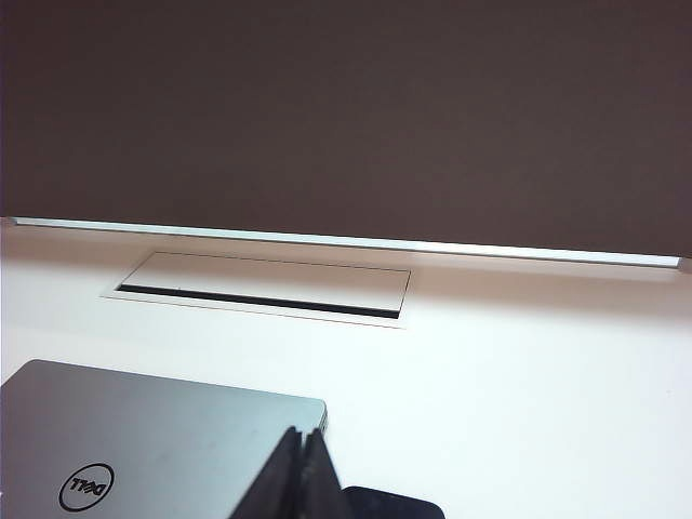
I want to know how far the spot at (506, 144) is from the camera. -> 531 mm
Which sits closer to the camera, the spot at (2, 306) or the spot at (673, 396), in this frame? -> the spot at (673, 396)
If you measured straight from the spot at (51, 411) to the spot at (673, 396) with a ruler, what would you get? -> 554 mm
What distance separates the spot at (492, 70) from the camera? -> 489 mm
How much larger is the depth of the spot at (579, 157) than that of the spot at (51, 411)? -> 73 mm
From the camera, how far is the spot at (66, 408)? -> 450 mm
